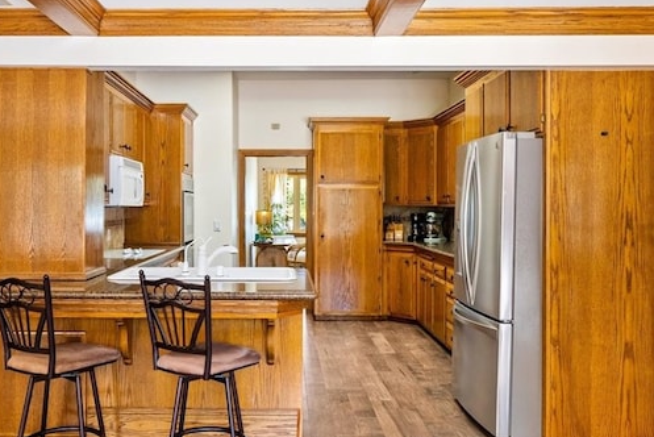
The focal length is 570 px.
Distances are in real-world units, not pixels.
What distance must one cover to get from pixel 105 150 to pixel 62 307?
1.50 meters

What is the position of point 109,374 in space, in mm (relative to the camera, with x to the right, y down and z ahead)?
(-1193, 857, 3068)

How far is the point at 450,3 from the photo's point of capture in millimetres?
3020

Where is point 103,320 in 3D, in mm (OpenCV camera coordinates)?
(-1209, 551, 3022)

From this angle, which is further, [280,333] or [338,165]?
[338,165]

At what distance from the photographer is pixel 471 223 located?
360cm

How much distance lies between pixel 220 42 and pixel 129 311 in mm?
1500

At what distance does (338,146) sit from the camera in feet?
21.6

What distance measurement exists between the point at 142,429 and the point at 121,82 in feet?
8.76

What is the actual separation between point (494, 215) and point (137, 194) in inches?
110

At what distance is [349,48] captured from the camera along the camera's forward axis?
3.13 meters

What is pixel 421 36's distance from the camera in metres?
3.13

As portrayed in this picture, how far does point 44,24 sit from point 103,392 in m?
2.02

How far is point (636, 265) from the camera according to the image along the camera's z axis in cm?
321

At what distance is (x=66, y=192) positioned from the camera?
10.2ft

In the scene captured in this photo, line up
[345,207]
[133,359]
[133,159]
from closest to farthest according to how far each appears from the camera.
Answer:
[133,359], [133,159], [345,207]

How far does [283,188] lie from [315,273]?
5.55m

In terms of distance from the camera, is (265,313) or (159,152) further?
(159,152)

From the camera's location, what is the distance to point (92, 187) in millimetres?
3242

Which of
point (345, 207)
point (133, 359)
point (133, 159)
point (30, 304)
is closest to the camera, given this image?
point (30, 304)

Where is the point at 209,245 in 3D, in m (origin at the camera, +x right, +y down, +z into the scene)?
(-1.34, 0.31, 6.49)

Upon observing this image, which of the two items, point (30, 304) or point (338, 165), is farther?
point (338, 165)

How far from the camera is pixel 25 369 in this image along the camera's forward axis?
258 centimetres
